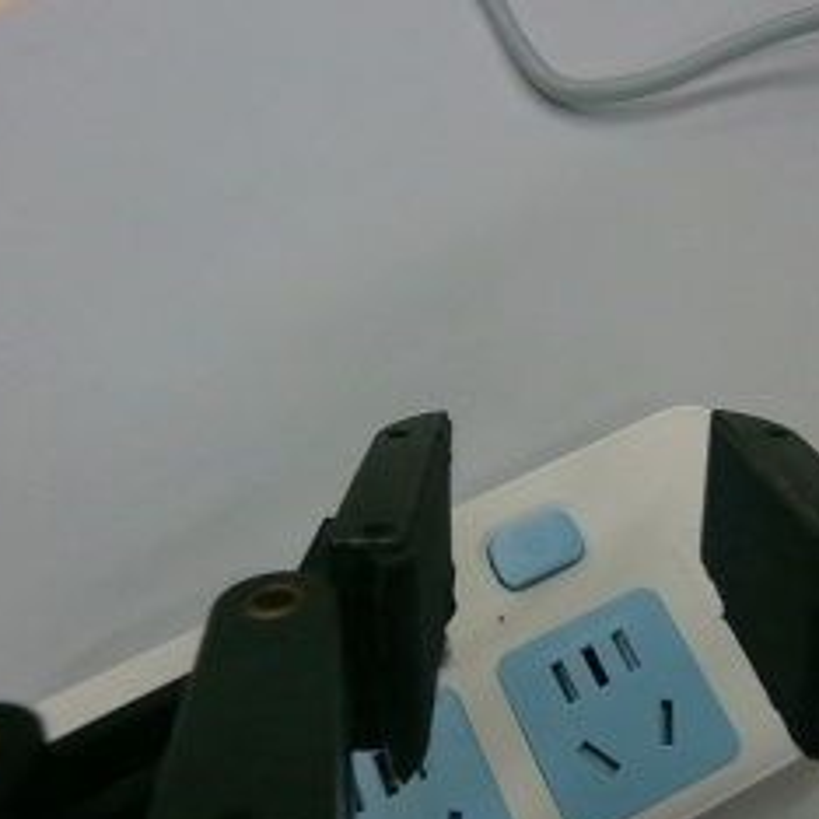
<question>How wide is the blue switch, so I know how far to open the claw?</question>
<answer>0.5 inches</answer>
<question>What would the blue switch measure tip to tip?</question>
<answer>0.7 inches</answer>
